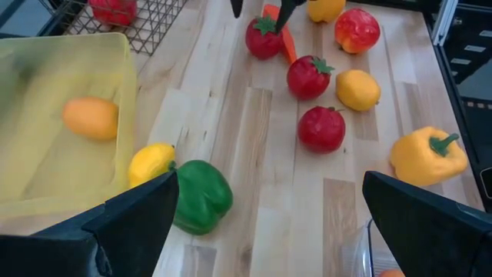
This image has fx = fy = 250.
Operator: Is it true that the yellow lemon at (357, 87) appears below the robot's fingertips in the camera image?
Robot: No.
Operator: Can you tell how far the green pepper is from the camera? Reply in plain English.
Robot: The green pepper sits 0.272 meters from the camera.
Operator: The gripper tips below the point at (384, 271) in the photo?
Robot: No.
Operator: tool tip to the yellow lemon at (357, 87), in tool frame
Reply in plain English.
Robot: In gripper coordinates, the offset from the fingertips to the yellow lemon at (357, 87) is 0.158 meters to the right, 0.003 meters up and 0.292 meters forward.
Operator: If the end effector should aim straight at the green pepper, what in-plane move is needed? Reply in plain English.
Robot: For the TCP to aim directly at the green pepper, the required in-plane correction is 0.057 meters to the left and 0.090 meters down.
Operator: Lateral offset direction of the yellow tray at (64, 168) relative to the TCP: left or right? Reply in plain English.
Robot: In the photo, the yellow tray is found to the left of the gripper.
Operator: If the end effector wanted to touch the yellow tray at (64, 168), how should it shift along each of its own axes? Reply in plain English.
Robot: The TCP reaches the yellow tray at (64, 168) after a tool-frame translation of 0.265 meters to the left, 0.097 meters down and 0.209 meters forward.
